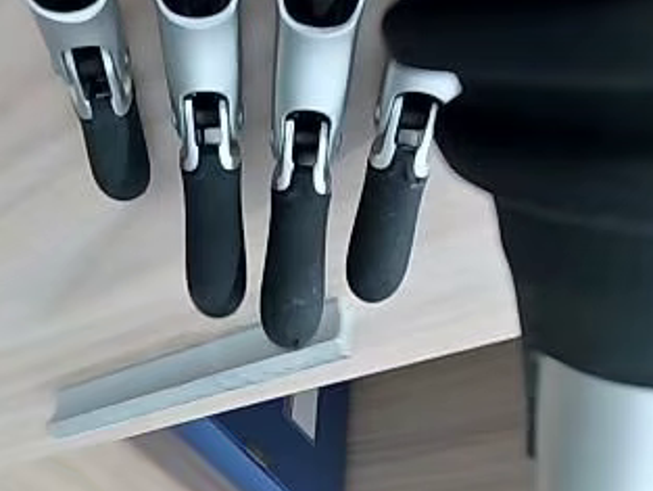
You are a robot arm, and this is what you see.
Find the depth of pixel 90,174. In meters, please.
approximately 0.17m
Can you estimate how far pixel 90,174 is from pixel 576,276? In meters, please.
approximately 0.13m
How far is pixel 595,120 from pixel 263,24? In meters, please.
approximately 0.09m
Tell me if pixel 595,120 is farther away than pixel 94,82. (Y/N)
N
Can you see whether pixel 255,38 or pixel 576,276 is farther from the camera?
pixel 255,38
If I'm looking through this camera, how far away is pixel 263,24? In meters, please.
approximately 0.14m
